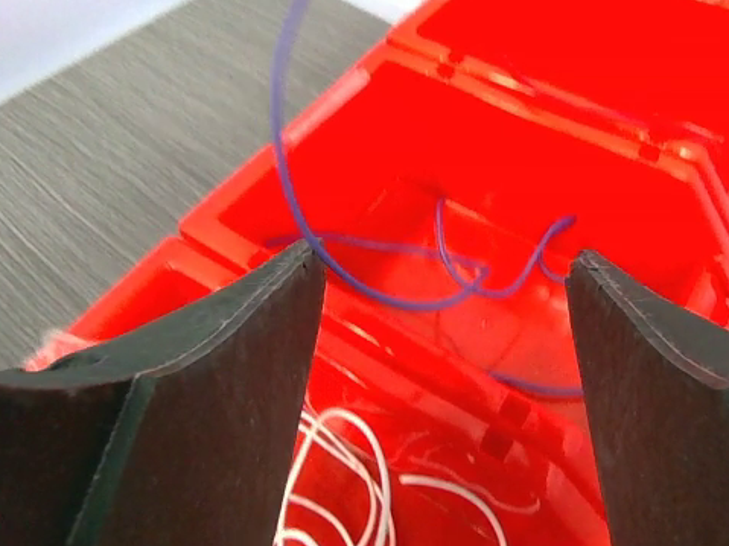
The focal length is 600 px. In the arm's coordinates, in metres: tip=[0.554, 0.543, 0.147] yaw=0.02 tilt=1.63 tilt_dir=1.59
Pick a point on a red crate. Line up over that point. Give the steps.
Red crate: at (606, 43)
Where the gripper would land: (439, 426)
Error right in the image ≈ 0.089 m
Error up in the image ≈ 0.198 m
Image right, in the arm's axes = (cos(yaw), sin(yaw)) = (cos(0.02), sin(0.02)) = (1.000, 0.020)
Image up, in the arm's axes = (-sin(yaw), cos(yaw)) = (-0.020, 1.000)
Move = error right × image right + error up × image up = 0.089 × (1.000, 0.020) + 0.198 × (-0.020, 1.000) = (0.085, 0.200) m
Target = tip + move = (0.554, 0.543) + (0.085, 0.200) = (0.639, 0.743) m
Length of the move = √(0.085² + 0.200²) = 0.217 m
Lined up already (within 0.02 m)? 0.217 ≥ 0.02, so no
